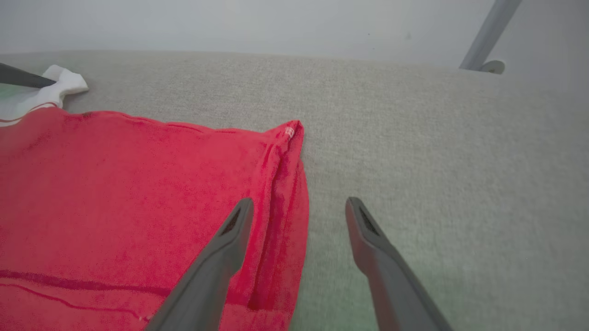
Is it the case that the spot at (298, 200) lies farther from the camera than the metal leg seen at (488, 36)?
no
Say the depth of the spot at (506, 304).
Somewhere near 13 centimetres.
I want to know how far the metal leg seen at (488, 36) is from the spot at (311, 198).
Approximately 45 centimetres.
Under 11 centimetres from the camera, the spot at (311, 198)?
no
